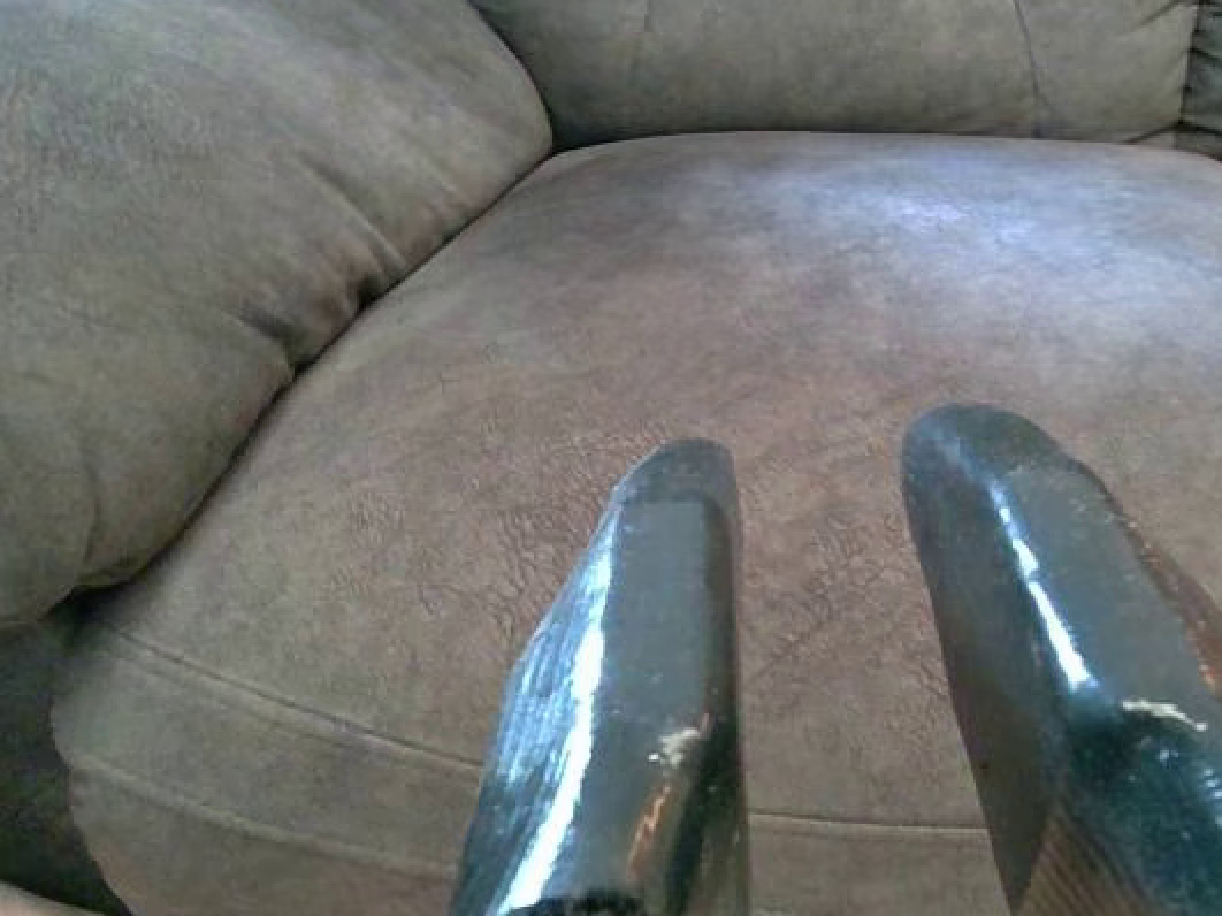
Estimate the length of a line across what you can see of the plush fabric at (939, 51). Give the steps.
Real size ≈ 45.8 cm
Edges: (516, 51), (1186, 51)
Size in pixels = 1186 - 516 = 670 px
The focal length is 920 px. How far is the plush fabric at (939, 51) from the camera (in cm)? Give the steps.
Distance = focal length · real size / size in pixels = 920 · 45.8 / 670 = 62.9 cm
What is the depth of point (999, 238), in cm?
41.3
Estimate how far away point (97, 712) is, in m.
0.283
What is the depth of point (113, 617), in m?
0.289
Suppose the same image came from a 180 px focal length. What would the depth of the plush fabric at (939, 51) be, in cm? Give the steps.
Distance = focal length · real size / size in pixels = 180 · 45.8 / 670 = 12.3 cm
